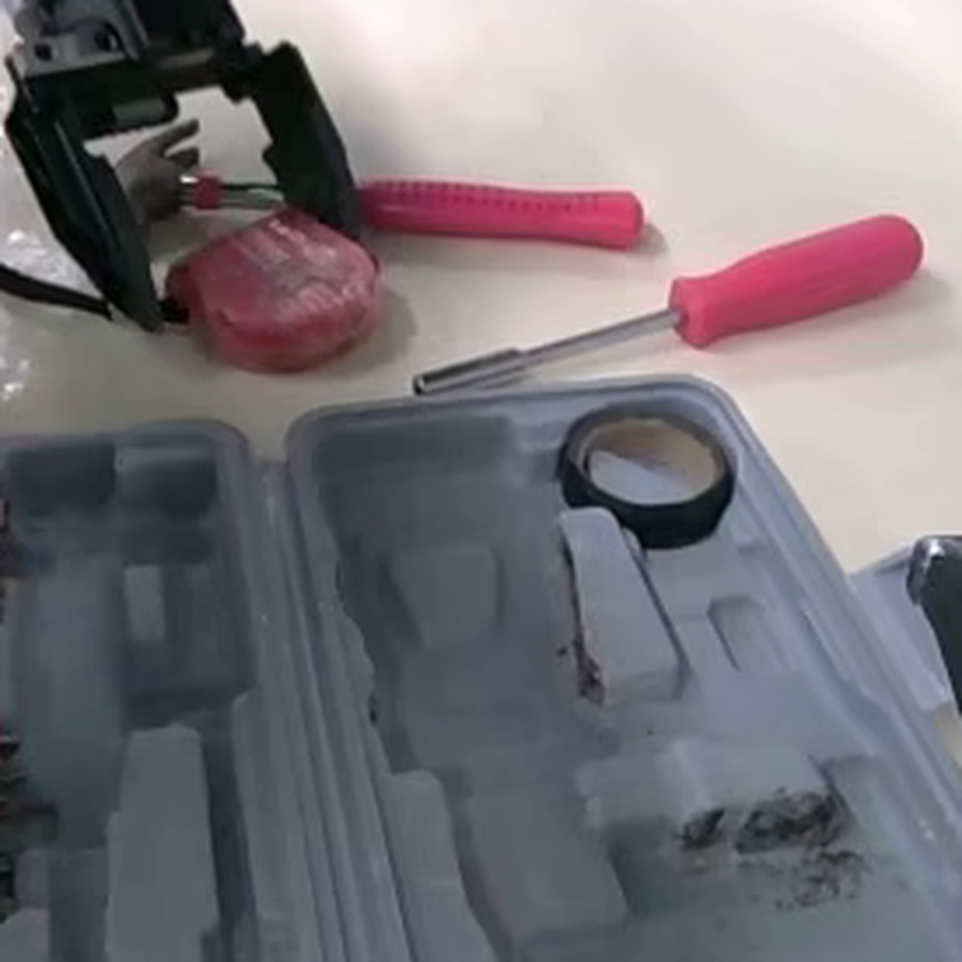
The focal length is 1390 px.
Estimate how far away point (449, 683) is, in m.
0.305
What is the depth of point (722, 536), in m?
0.337
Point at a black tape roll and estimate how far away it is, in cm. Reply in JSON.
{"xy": [662, 449], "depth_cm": 35.7}
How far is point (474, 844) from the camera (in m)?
0.273
